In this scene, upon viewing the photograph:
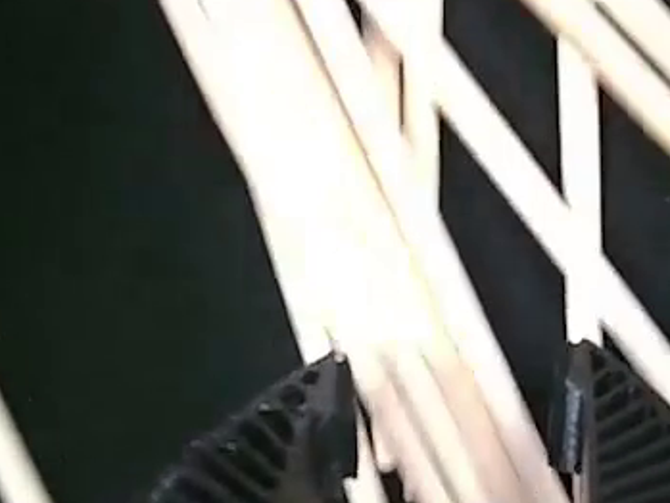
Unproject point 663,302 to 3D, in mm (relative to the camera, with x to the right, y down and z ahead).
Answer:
(54, 8, 140)

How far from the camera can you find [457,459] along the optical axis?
5.86 inches

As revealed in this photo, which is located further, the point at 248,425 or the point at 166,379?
the point at 166,379

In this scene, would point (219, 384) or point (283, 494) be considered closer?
point (283, 494)

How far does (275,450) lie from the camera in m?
0.111

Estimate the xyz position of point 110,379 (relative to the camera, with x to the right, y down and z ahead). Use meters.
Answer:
(-0.038, 0.022, 0.151)

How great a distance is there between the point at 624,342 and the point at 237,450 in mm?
69

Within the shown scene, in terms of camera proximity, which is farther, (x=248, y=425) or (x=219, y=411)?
(x=219, y=411)

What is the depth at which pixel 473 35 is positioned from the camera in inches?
5.10

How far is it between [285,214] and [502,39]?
0.043m

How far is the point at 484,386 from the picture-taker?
0.474 ft

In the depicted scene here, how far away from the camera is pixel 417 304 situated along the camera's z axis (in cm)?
14.1

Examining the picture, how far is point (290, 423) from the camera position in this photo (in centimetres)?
11.6

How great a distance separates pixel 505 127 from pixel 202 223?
0.165 ft

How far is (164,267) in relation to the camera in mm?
144

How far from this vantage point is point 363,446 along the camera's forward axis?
5.90 inches

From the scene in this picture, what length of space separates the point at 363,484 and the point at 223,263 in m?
0.046

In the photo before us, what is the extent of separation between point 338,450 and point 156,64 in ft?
0.208

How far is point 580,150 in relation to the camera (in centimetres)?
13.3

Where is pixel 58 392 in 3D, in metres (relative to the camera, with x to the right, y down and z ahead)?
(-0.046, 0.024, 0.152)

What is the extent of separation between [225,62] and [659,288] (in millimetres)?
78
